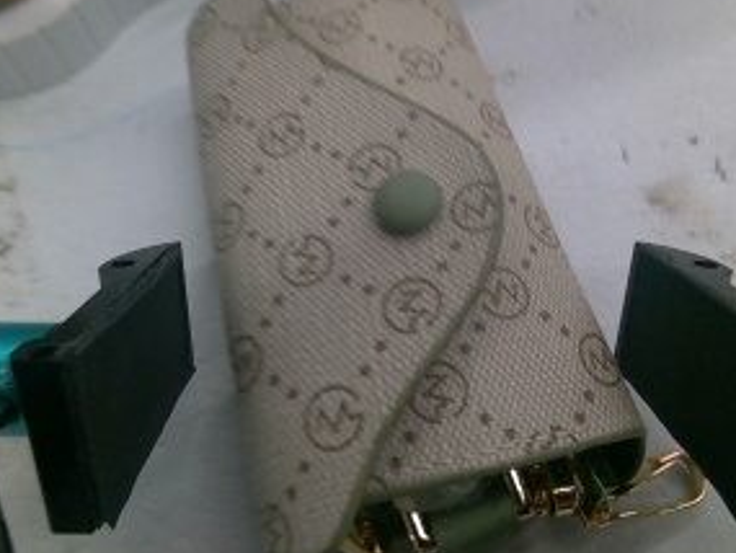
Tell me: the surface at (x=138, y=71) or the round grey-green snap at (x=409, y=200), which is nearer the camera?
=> the round grey-green snap at (x=409, y=200)
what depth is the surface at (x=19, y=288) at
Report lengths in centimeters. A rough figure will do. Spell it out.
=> twelve centimetres
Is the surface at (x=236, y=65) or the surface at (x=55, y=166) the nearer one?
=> the surface at (x=236, y=65)
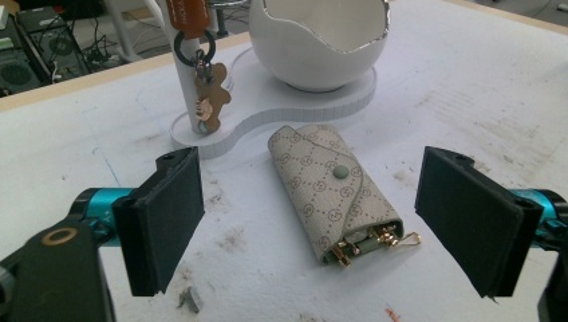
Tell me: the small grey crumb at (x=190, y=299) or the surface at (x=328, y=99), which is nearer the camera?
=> the small grey crumb at (x=190, y=299)
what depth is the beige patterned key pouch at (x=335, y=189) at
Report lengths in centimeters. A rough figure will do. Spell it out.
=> nineteen centimetres
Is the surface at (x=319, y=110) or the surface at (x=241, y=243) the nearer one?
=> the surface at (x=241, y=243)
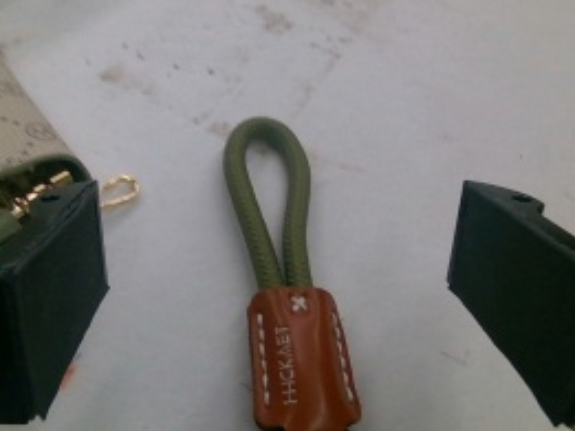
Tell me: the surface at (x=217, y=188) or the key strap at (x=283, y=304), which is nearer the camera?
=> the key strap at (x=283, y=304)
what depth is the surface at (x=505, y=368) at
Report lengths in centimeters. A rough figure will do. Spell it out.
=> thirteen centimetres
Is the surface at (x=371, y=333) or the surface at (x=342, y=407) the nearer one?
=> the surface at (x=342, y=407)
